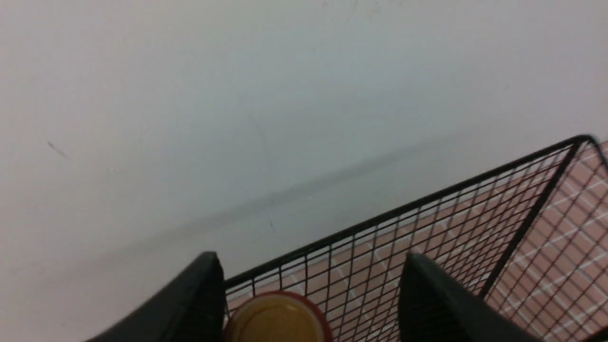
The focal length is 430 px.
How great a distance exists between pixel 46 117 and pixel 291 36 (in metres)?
0.152

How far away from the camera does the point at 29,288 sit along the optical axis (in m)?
0.322

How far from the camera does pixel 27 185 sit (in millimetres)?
263

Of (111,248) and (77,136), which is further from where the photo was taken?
(111,248)

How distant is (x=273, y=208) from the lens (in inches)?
15.79

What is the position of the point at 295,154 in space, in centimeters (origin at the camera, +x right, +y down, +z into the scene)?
(-0.9, -1.9, 36.1)

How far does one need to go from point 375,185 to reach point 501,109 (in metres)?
0.163

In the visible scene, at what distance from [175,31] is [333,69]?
0.391 ft

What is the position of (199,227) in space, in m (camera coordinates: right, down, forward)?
(-0.092, 0.044, 0.368)

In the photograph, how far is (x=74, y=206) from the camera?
0.291 metres

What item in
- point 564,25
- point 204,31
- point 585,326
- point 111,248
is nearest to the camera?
point 204,31

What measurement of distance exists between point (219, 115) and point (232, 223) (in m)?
0.123

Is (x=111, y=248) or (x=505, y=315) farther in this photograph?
(x=505, y=315)

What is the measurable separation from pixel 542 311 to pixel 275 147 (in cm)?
37.9

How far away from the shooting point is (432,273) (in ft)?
0.328

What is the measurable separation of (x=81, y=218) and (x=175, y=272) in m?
0.117

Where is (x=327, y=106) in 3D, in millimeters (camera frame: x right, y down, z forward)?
(18, -55, 340)

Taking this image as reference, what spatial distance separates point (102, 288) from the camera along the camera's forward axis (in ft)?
1.185

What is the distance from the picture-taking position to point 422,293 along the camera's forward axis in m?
0.101

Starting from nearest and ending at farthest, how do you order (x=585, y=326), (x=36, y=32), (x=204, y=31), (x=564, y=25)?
(x=36, y=32) → (x=204, y=31) → (x=564, y=25) → (x=585, y=326)

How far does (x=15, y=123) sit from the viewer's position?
0.769 ft

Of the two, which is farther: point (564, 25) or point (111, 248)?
point (564, 25)

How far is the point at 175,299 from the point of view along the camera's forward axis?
8.8 centimetres
